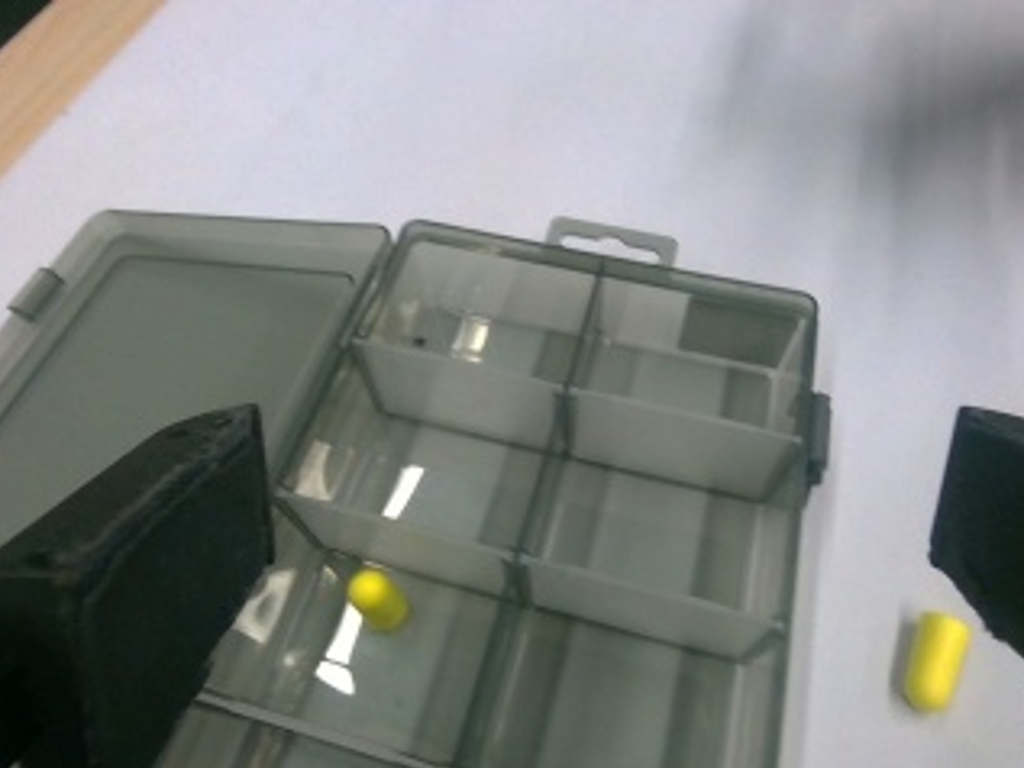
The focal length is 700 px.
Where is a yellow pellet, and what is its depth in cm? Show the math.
Location: (941, 634)
Edges: (924, 711), (947, 617)
Apparent size = sqrt((947 - 924)**2 + (711 - 617)**2) = 97 px
Physical size ~ 2.5 cm
Depth = focal length * physical size / apparent size = 700 * 2.5 / 97 = 18.0 cm
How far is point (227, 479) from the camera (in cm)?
7.6
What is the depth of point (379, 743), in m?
0.187
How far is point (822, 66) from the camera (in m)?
0.323
